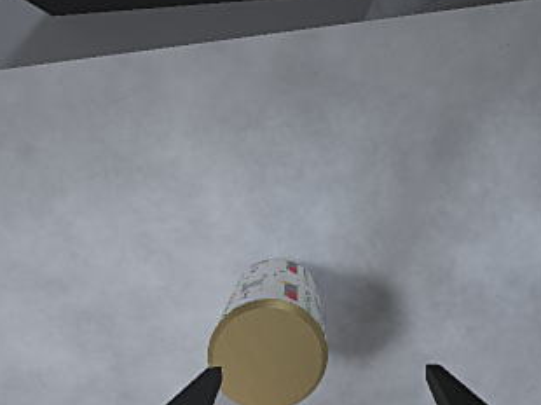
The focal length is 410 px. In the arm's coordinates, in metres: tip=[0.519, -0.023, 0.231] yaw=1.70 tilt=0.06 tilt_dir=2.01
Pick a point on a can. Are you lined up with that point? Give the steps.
Can: at (271, 337)
Going straight down, the gripper lands at: (308, 249)
Error right in the image: about -0.026 m
Error up in the image: about -0.030 m
Image right, in the arm's axes = (cos(yaw), sin(yaw)) = (cos(1.70), sin(1.70)) = (-0.129, 0.992)
Image up, in the arm's axes = (-sin(yaw), cos(yaw)) = (-0.992, -0.129)
Move = error right * image right + error up * image up = -0.026 * (-0.129, 0.992) + (-0.030) * (-0.992, -0.129) = (0.033, -0.022) m
New position = tip + move = (0.519, -0.023) + (0.033, -0.022) = (0.552, -0.045) m
Distance to move = sqrt(0.033^2 + (-0.022)^2) = 0.040 m
Lined up (within 0.02 m)? 0.040 >= 0.02, so no
